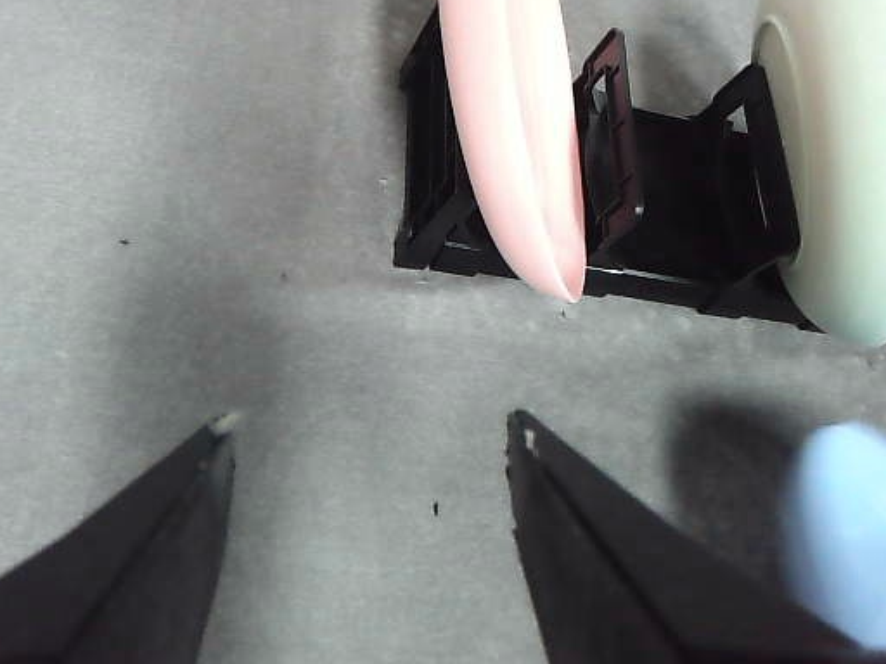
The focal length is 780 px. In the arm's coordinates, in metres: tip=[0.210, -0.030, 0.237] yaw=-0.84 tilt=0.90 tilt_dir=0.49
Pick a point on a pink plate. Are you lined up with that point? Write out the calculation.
Pink plate: pixel (507, 61)
Spot straight below the gripper: (221, 587)
Offset right in the picture ≈ 0.060 m
Offset up in the picture ≈ 0.140 m
Picture right, in the arm's axes = (cos(yaw), sin(yaw)) = (cos(-0.84), sin(-0.84)) = (0.667, -0.745)
Picture up, in the arm's axes = (-sin(yaw), cos(yaw)) = (0.745, 0.667)
Move = offset right · picture right + offset up · picture up = 0.060 · (0.667, -0.745) + 0.140 · (0.745, 0.667) = (0.144, 0.049) m
New position = tip + move = (0.210, -0.030) + (0.144, 0.049) = (0.354, 0.019) m
Distance to move = √(0.144² + 0.049²) = 0.152 m
Lined up (within 0.02 m)? 0.152 ≥ 0.02, so no
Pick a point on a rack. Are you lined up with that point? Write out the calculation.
Rack: pixel (672, 204)
Spot straight below the gripper: (221, 587)
Offset right in the picture ≈ 0.225 m
Offset up in the picture ≈ 0.196 m
Picture right, in the arm's axes = (cos(yaw), sin(yaw)) = (cos(-0.84), sin(-0.84)) = (0.667, -0.745)
Picture up, in the arm's axes = (-sin(yaw), cos(yaw)) = (0.745, 0.667)
Move = offset right · picture right + offset up · picture up = 0.225 · (0.667, -0.745) + 0.196 · (0.745, 0.667) = (0.296, -0.037) m
New position = tip + move = (0.210, -0.030) + (0.296, -0.037) = (0.506, -0.067) m
Distance to move = √(0.296² + (-0.037)²) = 0.298 m
Lined up (within 0.02 m)? 0.298 ≥ 0.02, so no
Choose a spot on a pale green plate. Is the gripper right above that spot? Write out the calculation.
Pale green plate: pixel (843, 120)
Spot straight below the gripper: (221, 587)
Offset right in the picture ≈ 0.201 m
Offset up in the picture ≈ 0.151 m
Picture right, in the arm's axes = (cos(yaw), sin(yaw)) = (cos(-0.84), sin(-0.84)) = (0.667, -0.745)
Picture up, in the arm's axes = (-sin(yaw), cos(yaw)) = (0.745, 0.667)
Move = offset right · picture right + offset up · picture up = 0.201 · (0.667, -0.745) + 0.151 · (0.745, 0.667) = (0.247, -0.049) m
New position = tip + move = (0.210, -0.030) + (0.247, -0.049) = (0.457, -0.079) m
Distance to move = √(0.247² + (-0.049)²) = 0.252 m
Lined up (within 0.02 m)? 0.252 ≥ 0.02, so no
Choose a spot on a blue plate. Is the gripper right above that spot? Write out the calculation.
Blue plate: pixel (848, 528)
Spot straight below the gripper: (221, 587)
Offset right in the picture ≈ 0.258 m
Offset up in the picture ≈ 0.024 m
Picture right, in the arm's axes = (cos(yaw), sin(yaw)) = (cos(-0.84), sin(-0.84)) = (0.667, -0.745)
Picture up, in the arm's axes = (-sin(yaw), cos(yaw)) = (0.745, 0.667)
Move = offset right · picture right + offset up · picture up = 0.258 · (0.667, -0.745) + 0.024 · (0.745, 0.667) = (0.190, -0.176) m
New position = tip + move = (0.210, -0.030) + (0.190, -0.176) = (0.400, -0.206) m
Distance to move = √(0.190² + (-0.176)²) = 0.259 m
Lined up (within 0.02 m)? 0.259 ≥ 0.02, so no
